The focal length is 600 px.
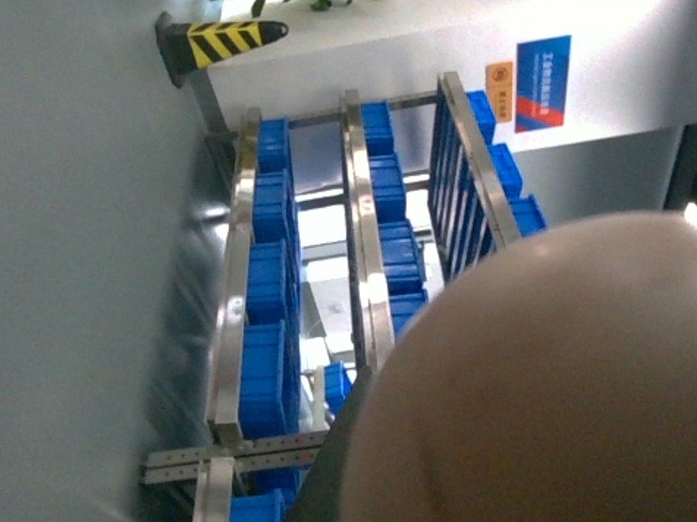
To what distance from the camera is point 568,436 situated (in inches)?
2.84

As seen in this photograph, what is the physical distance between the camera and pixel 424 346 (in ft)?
0.301

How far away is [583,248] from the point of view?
0.089 m

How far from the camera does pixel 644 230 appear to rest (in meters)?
0.089

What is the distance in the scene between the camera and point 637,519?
6.6cm

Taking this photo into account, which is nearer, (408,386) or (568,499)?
(568,499)

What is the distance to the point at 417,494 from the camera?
0.265ft

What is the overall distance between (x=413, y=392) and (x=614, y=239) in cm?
3.8

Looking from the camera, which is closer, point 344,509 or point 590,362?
point 590,362

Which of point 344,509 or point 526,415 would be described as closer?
point 526,415

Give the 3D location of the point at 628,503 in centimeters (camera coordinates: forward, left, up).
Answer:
(6.7, -3.2, -2.8)

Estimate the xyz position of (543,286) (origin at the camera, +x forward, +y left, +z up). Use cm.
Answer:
(8.6, -2.9, -0.4)

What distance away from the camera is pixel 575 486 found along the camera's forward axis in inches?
2.72

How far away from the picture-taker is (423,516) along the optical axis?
80 millimetres

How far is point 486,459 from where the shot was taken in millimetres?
76

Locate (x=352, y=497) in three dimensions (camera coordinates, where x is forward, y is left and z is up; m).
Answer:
(0.092, -0.001, -0.037)
